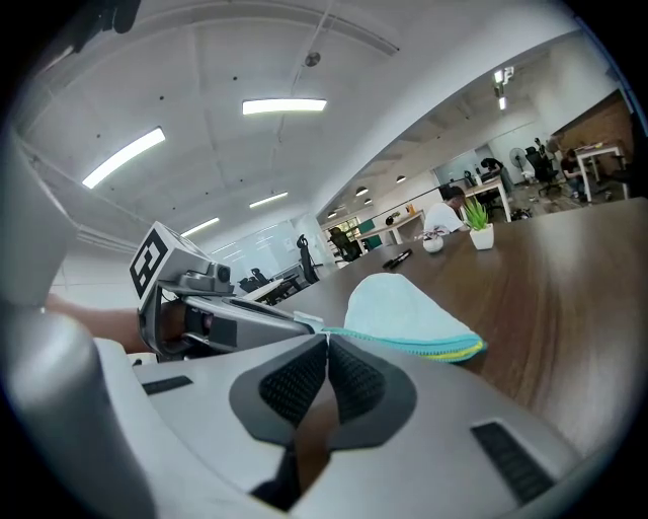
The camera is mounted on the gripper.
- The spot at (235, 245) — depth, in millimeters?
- around 4654 millimeters
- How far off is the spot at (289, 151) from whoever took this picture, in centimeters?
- around 334.0 centimeters
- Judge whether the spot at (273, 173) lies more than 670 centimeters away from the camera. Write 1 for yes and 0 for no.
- 0
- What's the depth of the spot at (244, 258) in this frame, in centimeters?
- around 472.3 centimeters
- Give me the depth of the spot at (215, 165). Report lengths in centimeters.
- around 261.6 centimeters
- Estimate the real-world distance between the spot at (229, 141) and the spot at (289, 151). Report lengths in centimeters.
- around 151.4 centimeters
